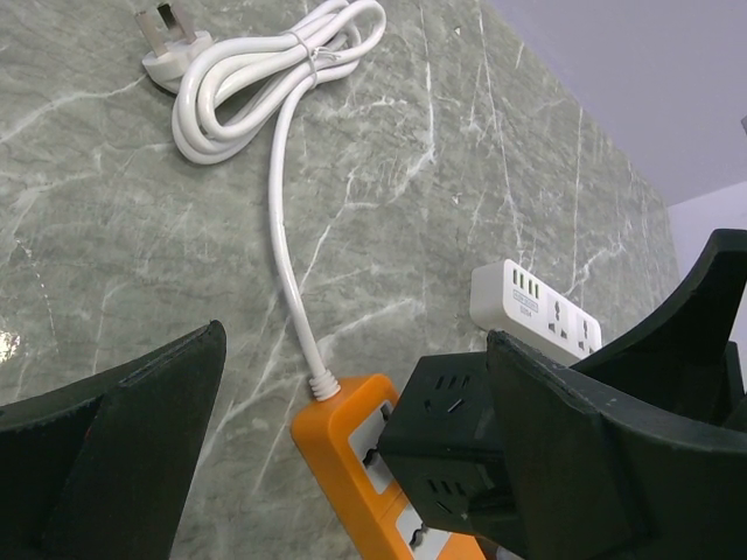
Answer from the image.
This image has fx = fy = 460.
Q1. If this photo were flipped vertically, which side would the white power strip at (511, 302) be on, left or right? Format: JSON
A1. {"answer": "right"}

Q2. Turn the image a quarter turn counterclockwise. Which of the orange power strip at (369, 512) or the white power strip at (511, 302) would then be further right? Format: JSON
A2. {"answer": "the orange power strip"}

Q3. Which would survive longer if the image were gradually cropped from the left: the orange power strip at (369, 512) or the white power strip at (511, 302)? Format: JSON
A3. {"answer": "the white power strip"}

